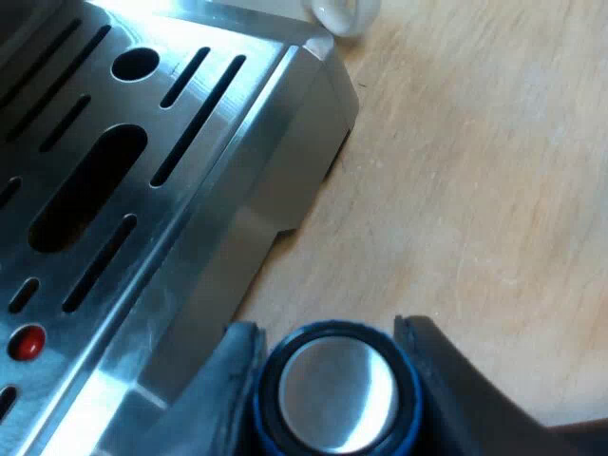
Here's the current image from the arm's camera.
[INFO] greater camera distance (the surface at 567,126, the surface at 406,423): The surface at 567,126
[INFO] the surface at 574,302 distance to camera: 196 mm
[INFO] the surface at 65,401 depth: 149 mm
